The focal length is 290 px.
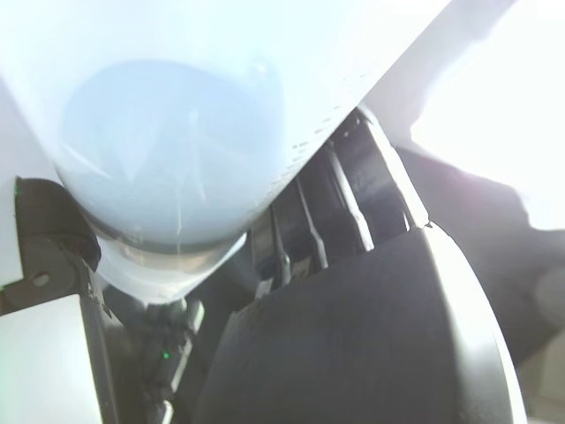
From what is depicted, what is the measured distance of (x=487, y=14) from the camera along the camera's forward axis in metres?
0.352

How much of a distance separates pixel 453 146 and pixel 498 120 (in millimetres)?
75

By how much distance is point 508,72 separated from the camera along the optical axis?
39.8 cm

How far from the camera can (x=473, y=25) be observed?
0.365 m

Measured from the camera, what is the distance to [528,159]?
49.2cm

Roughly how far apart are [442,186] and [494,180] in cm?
8.9

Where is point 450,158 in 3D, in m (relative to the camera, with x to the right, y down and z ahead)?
(0.270, -0.122, 0.529)

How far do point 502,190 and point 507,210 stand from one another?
2.26 inches

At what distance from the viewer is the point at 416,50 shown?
409 mm

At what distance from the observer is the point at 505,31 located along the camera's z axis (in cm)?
36.0

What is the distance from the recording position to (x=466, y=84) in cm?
42.4

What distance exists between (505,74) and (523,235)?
0.371 metres

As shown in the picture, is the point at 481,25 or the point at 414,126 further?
the point at 414,126

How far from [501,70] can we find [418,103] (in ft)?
0.377

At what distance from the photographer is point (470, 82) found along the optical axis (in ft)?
1.384

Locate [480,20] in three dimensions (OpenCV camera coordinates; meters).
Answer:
(0.224, -0.257, 0.358)

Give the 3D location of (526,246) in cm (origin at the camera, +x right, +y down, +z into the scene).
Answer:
(49.3, 4.7, 63.4)

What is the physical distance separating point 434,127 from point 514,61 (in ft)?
0.443

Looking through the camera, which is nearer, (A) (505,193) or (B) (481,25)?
(B) (481,25)

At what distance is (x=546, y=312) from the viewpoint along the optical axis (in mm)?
695
